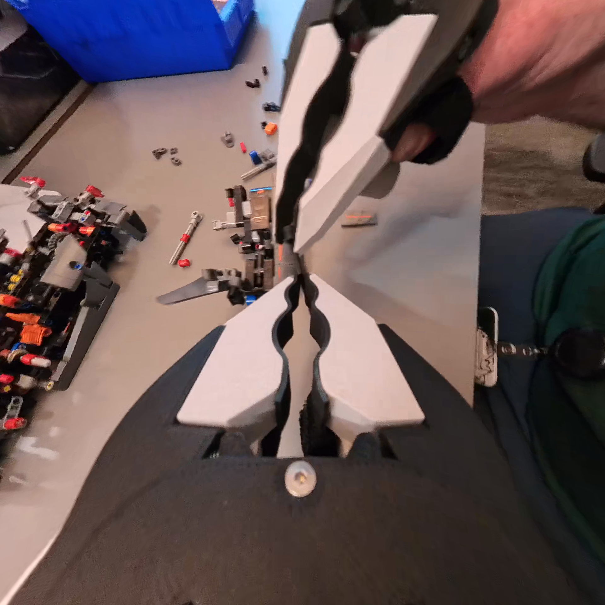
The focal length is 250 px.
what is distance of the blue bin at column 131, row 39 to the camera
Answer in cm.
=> 35.7cm.
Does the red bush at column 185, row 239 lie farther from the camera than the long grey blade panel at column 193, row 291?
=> Yes.
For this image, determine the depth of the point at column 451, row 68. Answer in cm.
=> 9.2cm.
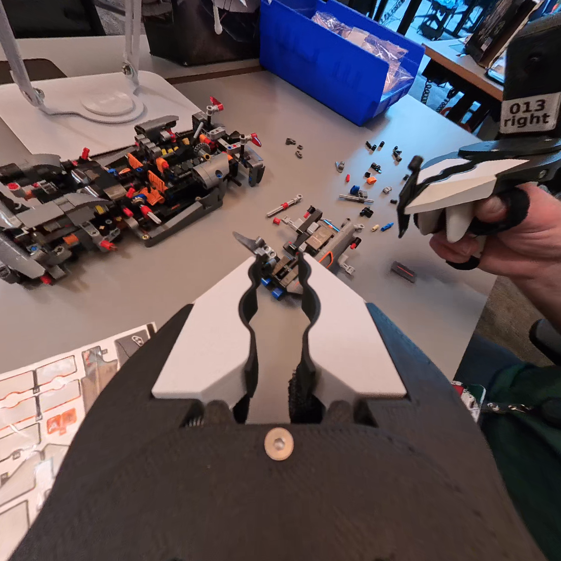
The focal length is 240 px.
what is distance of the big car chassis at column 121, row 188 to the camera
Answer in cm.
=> 21.7cm.
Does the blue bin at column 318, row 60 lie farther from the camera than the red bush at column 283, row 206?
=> Yes.
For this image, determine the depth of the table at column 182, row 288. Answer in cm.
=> 22.5cm.
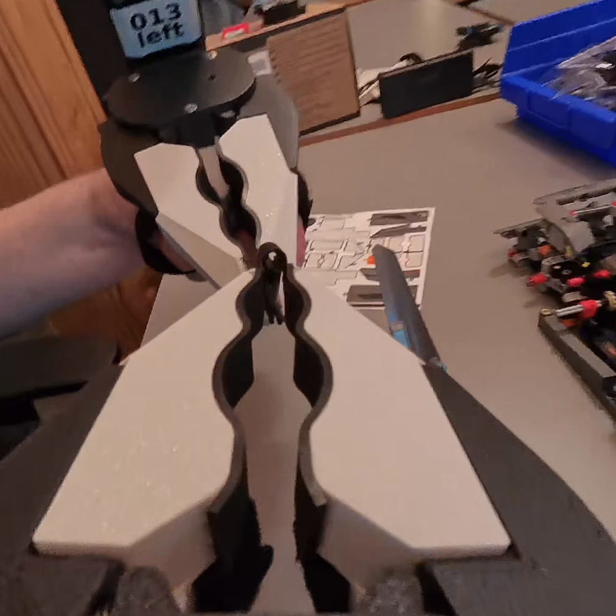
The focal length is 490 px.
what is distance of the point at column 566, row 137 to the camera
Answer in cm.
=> 54.4cm.
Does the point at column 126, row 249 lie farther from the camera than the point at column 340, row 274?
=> No.
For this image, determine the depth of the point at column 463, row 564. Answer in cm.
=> 6.3cm.
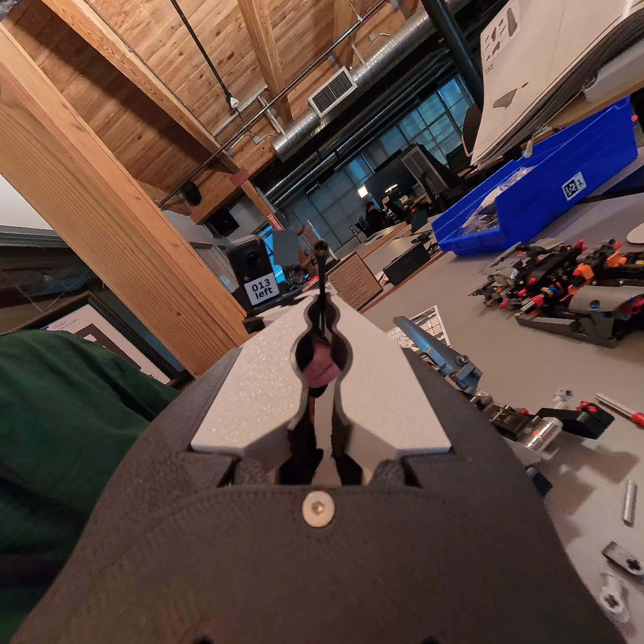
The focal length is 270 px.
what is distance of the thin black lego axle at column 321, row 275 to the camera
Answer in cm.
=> 13.3cm.
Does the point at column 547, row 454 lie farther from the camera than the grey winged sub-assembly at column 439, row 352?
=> No.
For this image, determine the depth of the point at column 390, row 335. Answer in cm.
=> 52.8cm.
